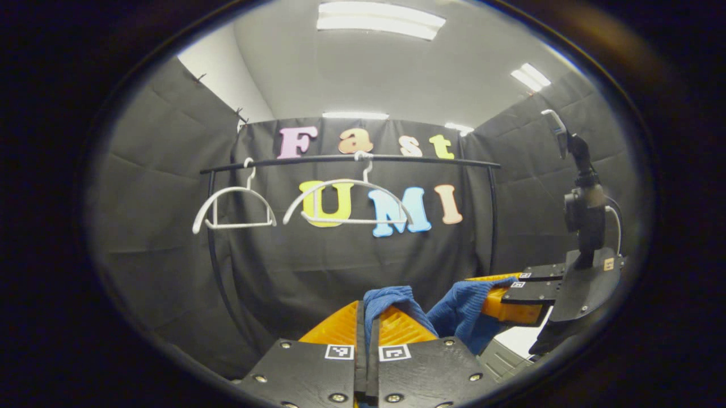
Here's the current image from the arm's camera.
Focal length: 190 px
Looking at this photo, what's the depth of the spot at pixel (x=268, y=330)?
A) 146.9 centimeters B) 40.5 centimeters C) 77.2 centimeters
C) 77.2 centimeters
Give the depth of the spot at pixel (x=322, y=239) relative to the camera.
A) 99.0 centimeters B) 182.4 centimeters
A) 99.0 centimeters
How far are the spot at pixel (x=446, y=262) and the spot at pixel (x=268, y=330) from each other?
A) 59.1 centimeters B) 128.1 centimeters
B) 128.1 centimeters
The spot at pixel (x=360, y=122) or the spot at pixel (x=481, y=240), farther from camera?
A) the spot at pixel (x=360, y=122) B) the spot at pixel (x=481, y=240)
A) the spot at pixel (x=360, y=122)
